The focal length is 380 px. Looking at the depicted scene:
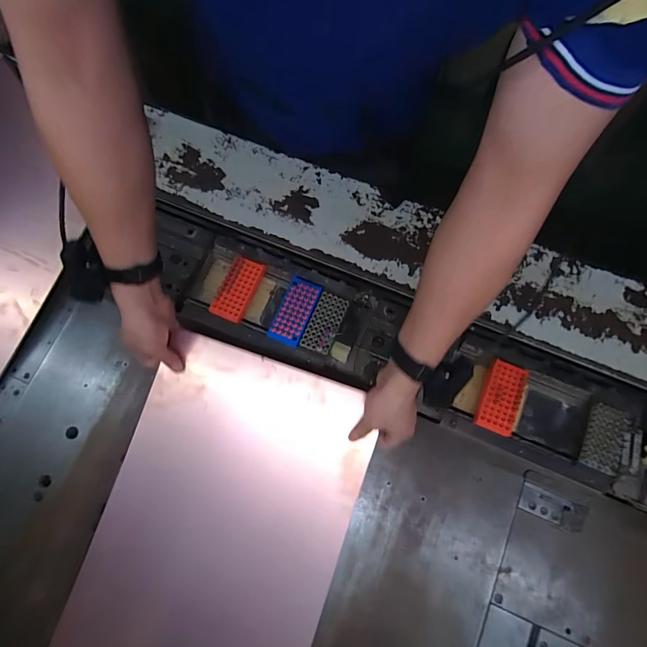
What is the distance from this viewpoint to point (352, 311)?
0.668 meters

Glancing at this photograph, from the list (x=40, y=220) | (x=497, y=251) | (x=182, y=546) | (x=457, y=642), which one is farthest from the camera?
(x=40, y=220)

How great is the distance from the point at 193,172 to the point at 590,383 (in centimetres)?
75.6

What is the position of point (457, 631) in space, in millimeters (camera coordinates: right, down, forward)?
(189, 436, 532)

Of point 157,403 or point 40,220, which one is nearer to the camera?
point 157,403

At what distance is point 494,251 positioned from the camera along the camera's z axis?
354mm

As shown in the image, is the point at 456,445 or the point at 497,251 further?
the point at 456,445

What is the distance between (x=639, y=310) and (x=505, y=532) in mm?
402

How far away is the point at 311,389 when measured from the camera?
56.7 centimetres

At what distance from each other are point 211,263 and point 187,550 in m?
0.481

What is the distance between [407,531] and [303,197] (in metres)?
0.563

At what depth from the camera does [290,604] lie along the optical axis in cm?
55.0

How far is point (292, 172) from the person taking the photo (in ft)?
2.164

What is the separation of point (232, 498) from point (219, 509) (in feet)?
0.092

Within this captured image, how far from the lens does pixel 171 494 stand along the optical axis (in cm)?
58.9

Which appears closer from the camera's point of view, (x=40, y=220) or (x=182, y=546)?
(x=182, y=546)

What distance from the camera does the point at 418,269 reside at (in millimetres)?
607

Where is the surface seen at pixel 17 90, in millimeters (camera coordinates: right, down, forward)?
(-617, -468, 757)

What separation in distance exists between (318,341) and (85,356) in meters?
0.396

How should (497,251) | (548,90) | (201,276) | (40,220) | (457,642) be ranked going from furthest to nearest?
(40,220)
(201,276)
(457,642)
(497,251)
(548,90)

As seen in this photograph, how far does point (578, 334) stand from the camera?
57.6cm

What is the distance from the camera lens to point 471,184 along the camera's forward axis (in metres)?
0.344

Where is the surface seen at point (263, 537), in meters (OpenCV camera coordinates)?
(-0.093, 0.335, 0.588)
